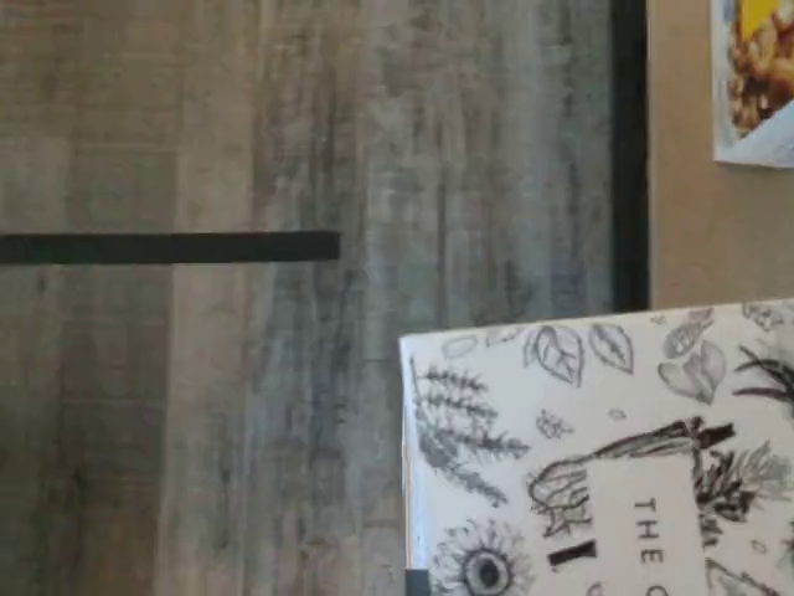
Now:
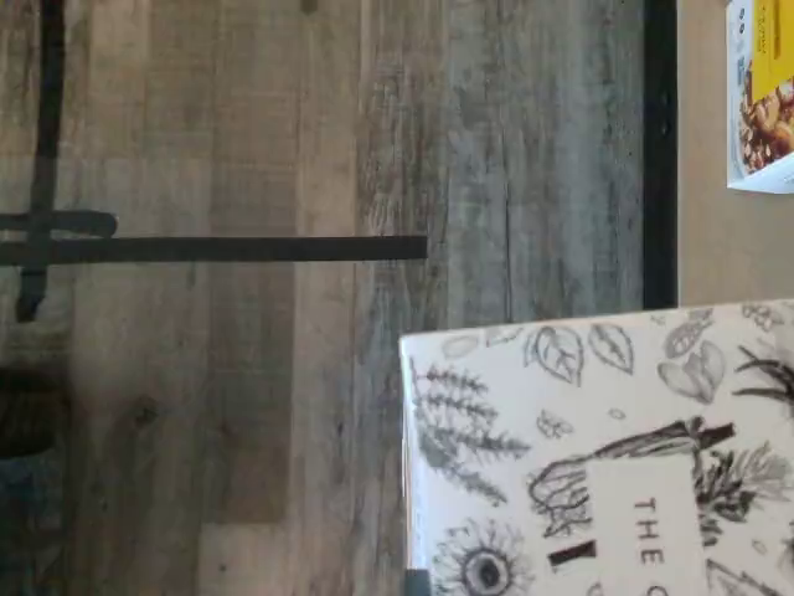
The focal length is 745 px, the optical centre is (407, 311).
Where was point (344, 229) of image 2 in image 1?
[236, 223]
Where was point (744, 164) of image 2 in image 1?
[735, 125]
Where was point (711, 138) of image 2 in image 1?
[692, 98]
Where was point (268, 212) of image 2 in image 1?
[141, 203]
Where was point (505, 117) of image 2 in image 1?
[439, 84]
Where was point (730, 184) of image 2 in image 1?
[717, 156]
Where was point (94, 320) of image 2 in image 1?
out of view
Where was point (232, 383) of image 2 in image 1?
[89, 418]
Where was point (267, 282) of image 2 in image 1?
[137, 290]
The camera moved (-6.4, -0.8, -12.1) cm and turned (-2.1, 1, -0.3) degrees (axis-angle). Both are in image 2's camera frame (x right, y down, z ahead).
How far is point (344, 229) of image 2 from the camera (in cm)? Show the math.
Same point in image 1: (236, 223)
Lens distortion: small
Without the rotation = (236, 223) rotated by (2.1, -1, 0.3) degrees = (222, 194)
Disparity in x = 222 - 344 = -122 px
Pixels from centre = 222 - 407 = -185 px
Depth = (focal length × move right - pixels from centre × move ahead) / disparity = (745 × (-6.4) - (-185) × (-12.1)) / (-122) = (-4768 - 2238.5) / (-122) = -7006.5 / (-122) = 57.4 cm
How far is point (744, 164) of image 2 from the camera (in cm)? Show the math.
Same point in image 1: (735, 125)
Lens distortion: small
Without the rotation = (735, 125) rotated by (2.1, -1, 0.3) degrees = (724, 99)
Disparity in y = 99 - 164 = -65 px
Pixels from centre = 99 - 311 = -212 px
Depth = (focal length × move down - pixels from centre × move ahead) / disparity = (745 × (-0.8) - (-212) × (-12.1)) / (-65) = (-596 - 2565.2) / (-65) = -3161.2 / (-65) = 48.6 cm
